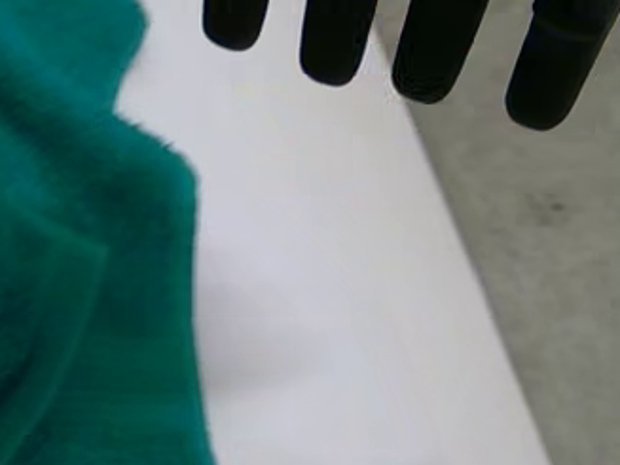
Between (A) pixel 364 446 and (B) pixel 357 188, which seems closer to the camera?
(A) pixel 364 446

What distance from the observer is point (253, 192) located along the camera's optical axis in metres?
0.384

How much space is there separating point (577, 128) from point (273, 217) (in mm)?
297

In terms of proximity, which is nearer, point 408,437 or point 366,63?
point 408,437

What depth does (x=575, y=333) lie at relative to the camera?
1.894 ft

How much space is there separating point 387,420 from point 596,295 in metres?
0.246

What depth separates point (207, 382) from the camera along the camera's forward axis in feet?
0.972

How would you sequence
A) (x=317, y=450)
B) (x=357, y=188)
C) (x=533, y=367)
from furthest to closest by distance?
(x=533, y=367)
(x=357, y=188)
(x=317, y=450)

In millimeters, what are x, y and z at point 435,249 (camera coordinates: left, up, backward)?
(-91, -13, -569)

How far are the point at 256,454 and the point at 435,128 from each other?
404 mm

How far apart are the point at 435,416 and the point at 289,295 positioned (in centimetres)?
13.9

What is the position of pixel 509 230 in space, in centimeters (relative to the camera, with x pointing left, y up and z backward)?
(-15.4, 0.1, -60.8)

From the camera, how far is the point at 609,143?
0.572 m

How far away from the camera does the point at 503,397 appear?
0.555 meters

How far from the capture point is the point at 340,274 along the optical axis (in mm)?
428

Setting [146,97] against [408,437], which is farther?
[408,437]

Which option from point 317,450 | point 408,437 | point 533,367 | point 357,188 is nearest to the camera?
point 317,450

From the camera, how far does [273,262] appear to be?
374 mm

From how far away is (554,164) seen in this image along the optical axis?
1.943ft

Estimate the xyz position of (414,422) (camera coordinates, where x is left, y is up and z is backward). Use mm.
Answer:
(-58, -107, -424)

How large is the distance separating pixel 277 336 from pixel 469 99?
35.1cm

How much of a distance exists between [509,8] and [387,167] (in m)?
0.172

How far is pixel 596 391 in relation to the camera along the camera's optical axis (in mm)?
567
